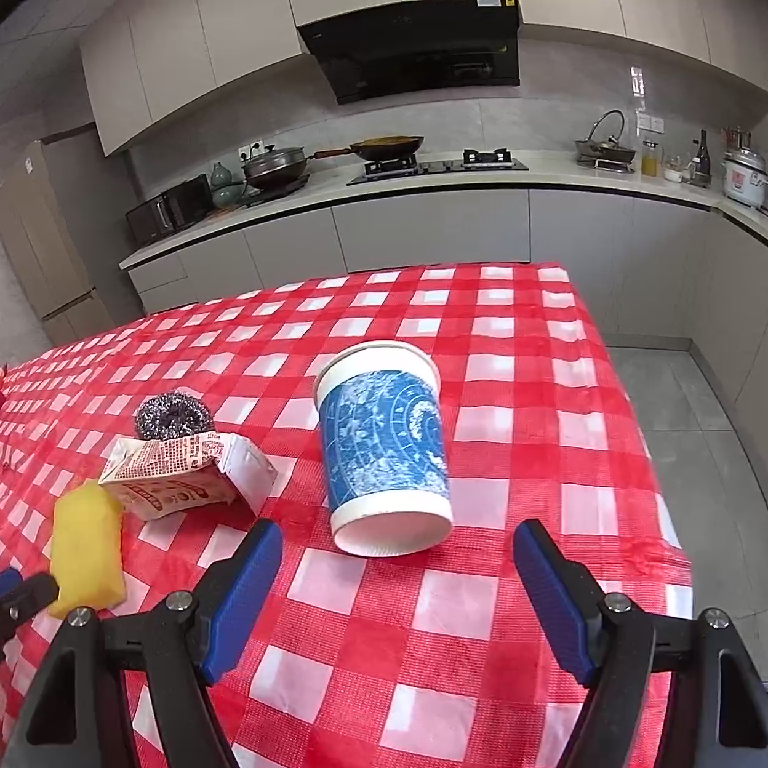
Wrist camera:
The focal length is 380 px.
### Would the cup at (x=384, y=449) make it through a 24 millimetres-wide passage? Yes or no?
No

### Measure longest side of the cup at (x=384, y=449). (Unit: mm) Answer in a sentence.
I make the cup at (x=384, y=449) about 105 millimetres.

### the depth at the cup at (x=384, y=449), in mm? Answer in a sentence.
Its depth is about 155 millimetres.

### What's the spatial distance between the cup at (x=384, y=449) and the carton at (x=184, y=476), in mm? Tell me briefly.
Looks like 115 millimetres.

